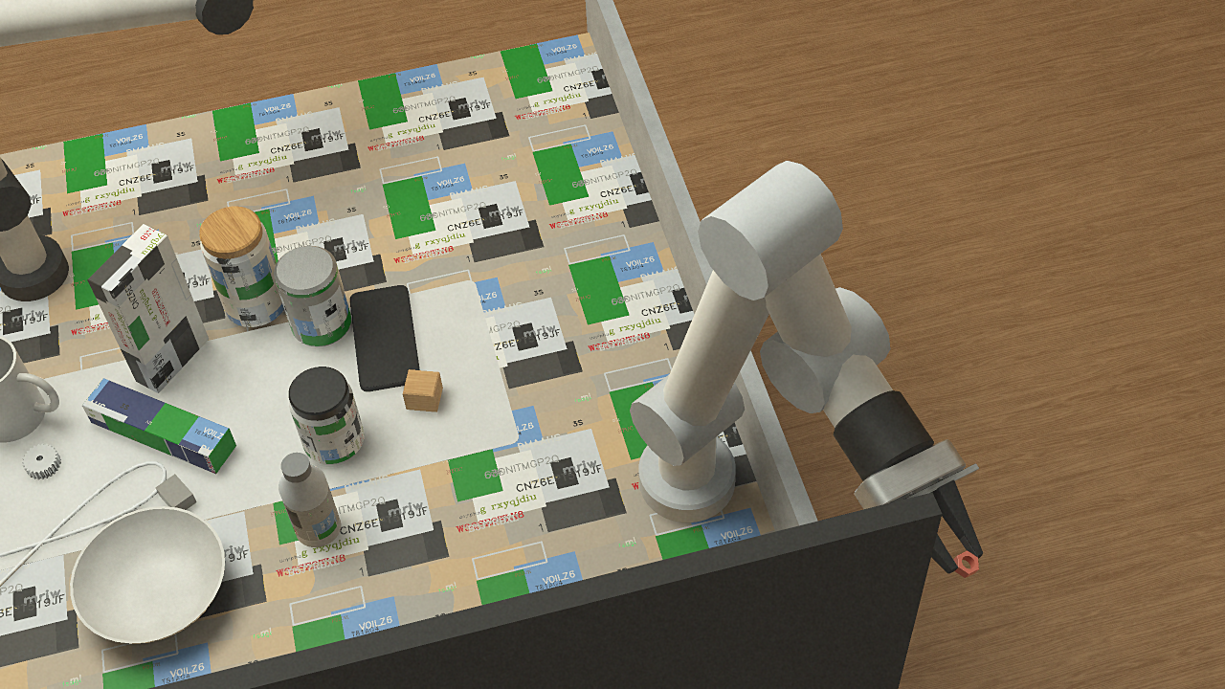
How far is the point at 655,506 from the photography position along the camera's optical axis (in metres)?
1.764

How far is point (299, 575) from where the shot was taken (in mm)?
1747

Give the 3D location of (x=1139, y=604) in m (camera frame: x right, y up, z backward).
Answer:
(0.811, -0.400, -2.450)

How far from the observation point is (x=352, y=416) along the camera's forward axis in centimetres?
179.0

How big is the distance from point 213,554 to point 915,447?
2.574ft

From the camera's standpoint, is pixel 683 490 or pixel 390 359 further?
pixel 390 359

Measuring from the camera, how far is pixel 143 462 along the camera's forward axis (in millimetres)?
1838

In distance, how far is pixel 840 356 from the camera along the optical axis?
1.447 m

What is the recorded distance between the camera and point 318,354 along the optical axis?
192.7 cm

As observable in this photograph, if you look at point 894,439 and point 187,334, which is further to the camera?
point 187,334

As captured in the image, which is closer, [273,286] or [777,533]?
[777,533]

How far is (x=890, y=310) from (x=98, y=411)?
4.787ft

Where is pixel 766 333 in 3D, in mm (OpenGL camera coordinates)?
(269, 19, -2788)

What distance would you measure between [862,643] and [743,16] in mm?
2126

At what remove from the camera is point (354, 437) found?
1.813 metres

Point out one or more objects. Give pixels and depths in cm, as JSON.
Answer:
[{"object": "block", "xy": [175, 493], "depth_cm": 179.4}, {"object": "mug", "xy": [20, 396], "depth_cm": 183.0}]

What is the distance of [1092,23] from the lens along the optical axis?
3.225 metres

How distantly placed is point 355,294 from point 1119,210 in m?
1.585
